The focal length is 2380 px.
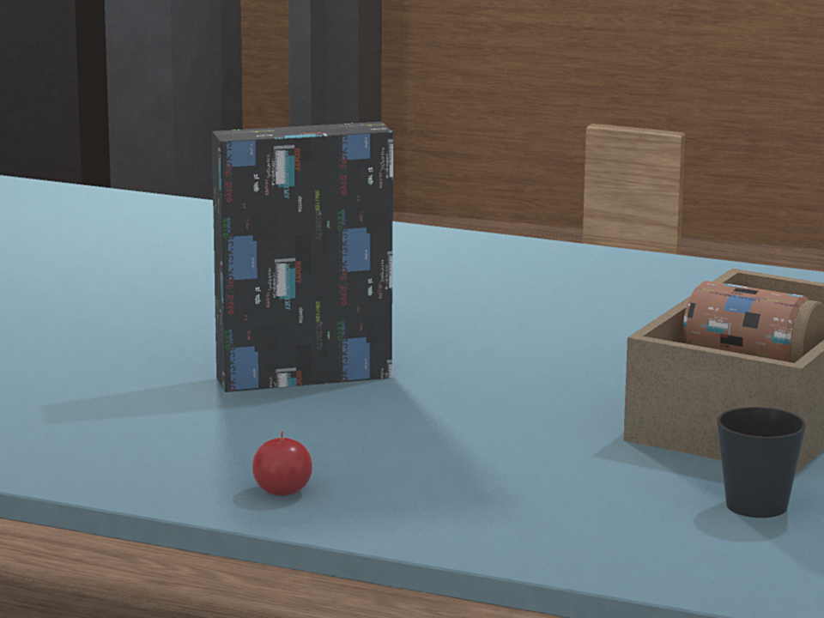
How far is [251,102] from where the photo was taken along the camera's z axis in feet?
19.306

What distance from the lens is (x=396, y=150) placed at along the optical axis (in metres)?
5.811

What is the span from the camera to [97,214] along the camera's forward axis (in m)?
3.483

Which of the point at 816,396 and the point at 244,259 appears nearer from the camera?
the point at 816,396

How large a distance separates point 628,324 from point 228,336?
1.826ft

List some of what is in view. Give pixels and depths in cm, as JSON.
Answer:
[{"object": "jar", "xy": [753, 321], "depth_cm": 261.2}, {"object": "box", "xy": [303, 255], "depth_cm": 273.6}]

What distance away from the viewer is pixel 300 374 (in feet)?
9.121

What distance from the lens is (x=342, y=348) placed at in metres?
2.784

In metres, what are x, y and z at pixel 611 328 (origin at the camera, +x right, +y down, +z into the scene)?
(0.251, 0.024, 2.997)

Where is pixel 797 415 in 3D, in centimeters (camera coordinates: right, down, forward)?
(40.7, 11.2, 251.0)

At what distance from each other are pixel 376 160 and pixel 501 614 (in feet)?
3.801

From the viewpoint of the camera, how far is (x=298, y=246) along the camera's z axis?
2731mm

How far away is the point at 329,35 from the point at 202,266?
209.2 cm

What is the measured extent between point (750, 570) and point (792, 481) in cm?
16.1

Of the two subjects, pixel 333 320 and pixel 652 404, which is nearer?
pixel 652 404

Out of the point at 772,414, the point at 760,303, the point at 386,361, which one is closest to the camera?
the point at 772,414

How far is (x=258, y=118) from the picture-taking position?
589.2 centimetres

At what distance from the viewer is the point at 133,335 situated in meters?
2.957
